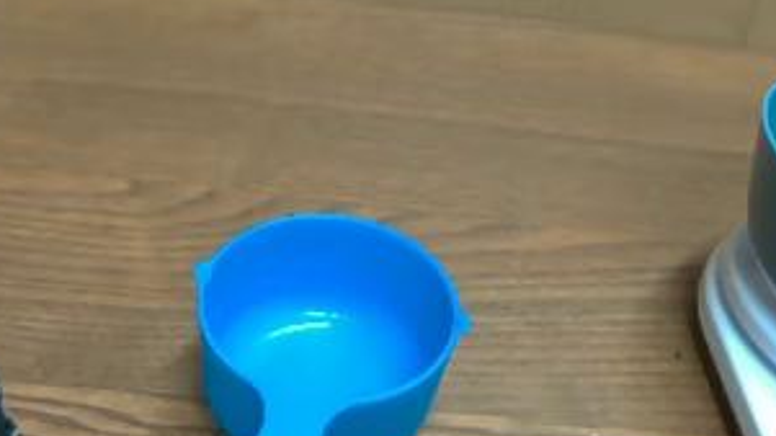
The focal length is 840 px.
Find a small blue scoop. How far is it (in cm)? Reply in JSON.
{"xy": [333, 323], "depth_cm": 31.8}
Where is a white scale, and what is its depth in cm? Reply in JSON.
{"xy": [764, 354], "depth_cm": 31.7}
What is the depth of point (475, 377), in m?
0.32
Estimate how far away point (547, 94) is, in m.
0.53
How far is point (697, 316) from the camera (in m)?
0.37
